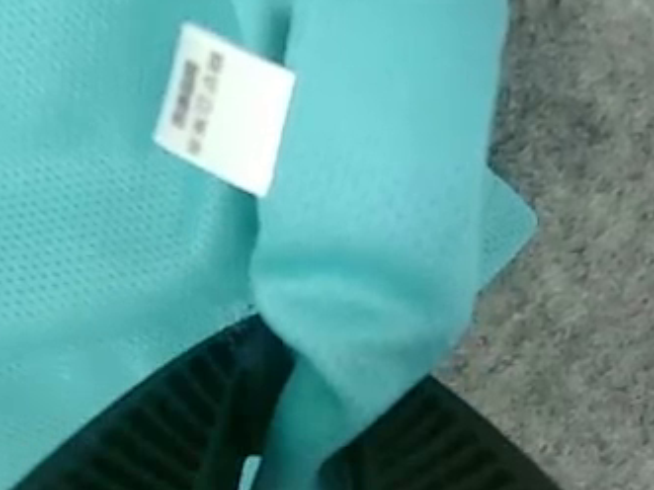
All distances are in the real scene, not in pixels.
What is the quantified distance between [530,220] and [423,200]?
0.061m

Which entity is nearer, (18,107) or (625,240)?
(18,107)

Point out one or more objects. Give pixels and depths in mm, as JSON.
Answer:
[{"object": "small white sewn-in tag", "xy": [224, 111], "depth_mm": 124}]

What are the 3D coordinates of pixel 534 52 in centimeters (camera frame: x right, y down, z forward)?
(3.7, -3.4, 15.5)

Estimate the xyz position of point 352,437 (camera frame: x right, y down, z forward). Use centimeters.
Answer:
(0.3, 2.4, 11.3)

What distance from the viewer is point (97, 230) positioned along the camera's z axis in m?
0.135

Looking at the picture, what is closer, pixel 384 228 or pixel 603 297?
pixel 384 228

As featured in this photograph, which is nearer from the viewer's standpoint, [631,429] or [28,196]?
[28,196]

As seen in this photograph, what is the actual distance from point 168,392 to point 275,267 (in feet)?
0.066

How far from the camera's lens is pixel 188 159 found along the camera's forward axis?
0.424 ft

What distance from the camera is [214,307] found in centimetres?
14.2

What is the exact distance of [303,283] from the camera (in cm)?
11.1

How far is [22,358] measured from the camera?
5.52 inches

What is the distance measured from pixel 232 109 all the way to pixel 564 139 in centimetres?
6.9

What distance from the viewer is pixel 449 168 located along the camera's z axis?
0.359 ft

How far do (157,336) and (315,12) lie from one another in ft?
0.194

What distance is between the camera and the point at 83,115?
0.132 metres

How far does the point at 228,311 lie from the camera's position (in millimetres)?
143
